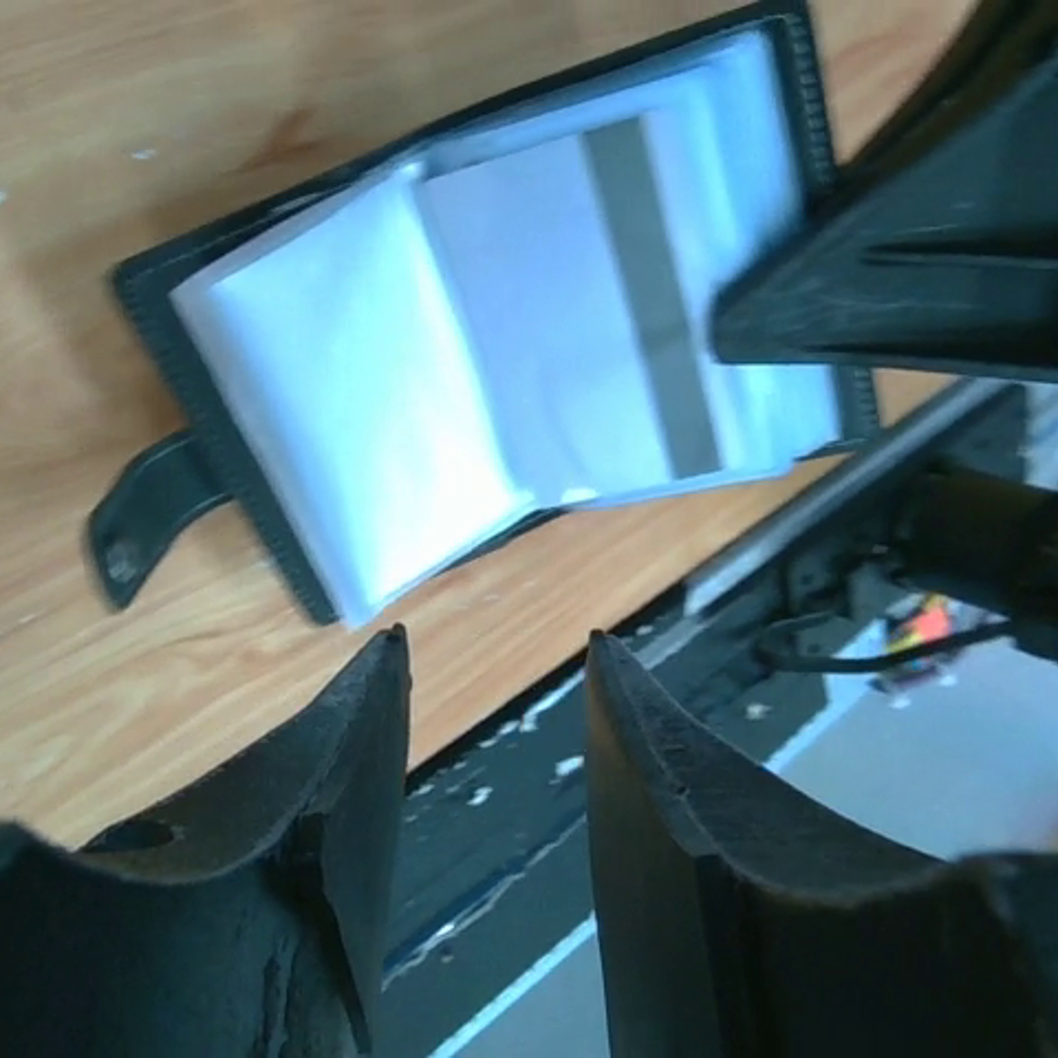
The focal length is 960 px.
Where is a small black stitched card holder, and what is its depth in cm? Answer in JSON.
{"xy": [428, 329], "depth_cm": 21.0}
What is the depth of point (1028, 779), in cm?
67.9
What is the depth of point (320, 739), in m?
0.098
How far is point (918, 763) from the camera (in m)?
0.568
